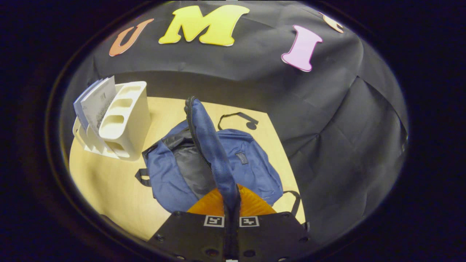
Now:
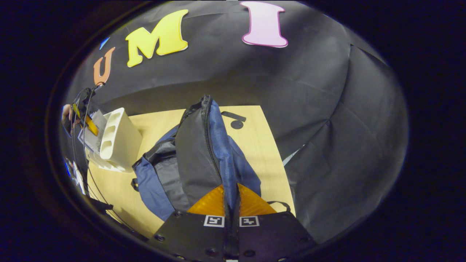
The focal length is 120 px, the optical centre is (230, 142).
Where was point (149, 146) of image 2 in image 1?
[161, 133]
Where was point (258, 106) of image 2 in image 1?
[266, 113]
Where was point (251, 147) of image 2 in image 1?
[264, 147]
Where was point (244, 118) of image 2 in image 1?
[256, 121]
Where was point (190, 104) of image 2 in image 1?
[207, 99]
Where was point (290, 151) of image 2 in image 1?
hidden
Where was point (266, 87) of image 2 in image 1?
[279, 99]
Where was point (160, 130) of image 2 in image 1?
[173, 118]
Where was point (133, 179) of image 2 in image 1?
[139, 170]
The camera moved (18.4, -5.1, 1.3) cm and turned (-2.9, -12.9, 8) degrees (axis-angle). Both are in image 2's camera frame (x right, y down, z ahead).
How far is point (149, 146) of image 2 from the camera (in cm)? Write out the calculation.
Same point in image 1: (161, 133)
Lens distortion: too large to triangulate
Depth ≈ 45.0 cm
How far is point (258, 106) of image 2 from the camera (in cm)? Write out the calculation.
Same point in image 1: (266, 113)
Lens distortion: too large to triangulate
Depth ≈ 59.6 cm
